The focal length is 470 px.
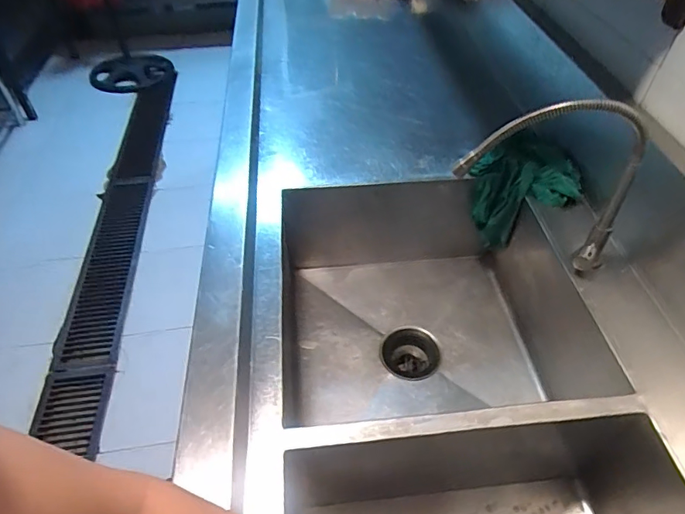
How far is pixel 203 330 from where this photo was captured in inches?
25.05

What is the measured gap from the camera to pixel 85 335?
2402mm

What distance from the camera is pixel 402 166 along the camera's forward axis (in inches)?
35.83

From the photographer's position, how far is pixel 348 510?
68.6 cm

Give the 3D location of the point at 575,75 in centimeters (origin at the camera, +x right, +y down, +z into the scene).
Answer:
(40.0, -31.2, 80.7)

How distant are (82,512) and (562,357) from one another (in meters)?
0.792

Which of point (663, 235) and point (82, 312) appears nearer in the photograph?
point (663, 235)

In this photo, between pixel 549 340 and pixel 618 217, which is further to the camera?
pixel 549 340

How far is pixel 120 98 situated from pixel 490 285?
216.0 centimetres

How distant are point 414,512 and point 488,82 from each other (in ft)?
2.791

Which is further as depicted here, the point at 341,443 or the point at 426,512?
the point at 426,512

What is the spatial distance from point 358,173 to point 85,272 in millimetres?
1972

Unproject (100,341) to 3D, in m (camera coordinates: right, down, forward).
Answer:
(-1.209, 0.423, 2.378)

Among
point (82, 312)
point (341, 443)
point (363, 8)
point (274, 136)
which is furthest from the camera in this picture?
point (82, 312)

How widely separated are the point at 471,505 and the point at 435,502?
54 millimetres

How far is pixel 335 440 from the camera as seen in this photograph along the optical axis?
54.7 cm

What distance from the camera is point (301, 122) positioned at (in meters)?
1.051

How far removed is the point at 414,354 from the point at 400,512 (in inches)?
11.63

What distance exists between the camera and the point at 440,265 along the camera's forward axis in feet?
3.274

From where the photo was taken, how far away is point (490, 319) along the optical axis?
915 millimetres

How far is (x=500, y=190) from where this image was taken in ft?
2.850

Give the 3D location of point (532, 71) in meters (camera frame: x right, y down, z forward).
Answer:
(0.365, -0.357, 0.906)

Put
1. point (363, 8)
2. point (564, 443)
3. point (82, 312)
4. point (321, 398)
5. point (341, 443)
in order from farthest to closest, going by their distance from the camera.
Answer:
point (82, 312), point (363, 8), point (321, 398), point (564, 443), point (341, 443)
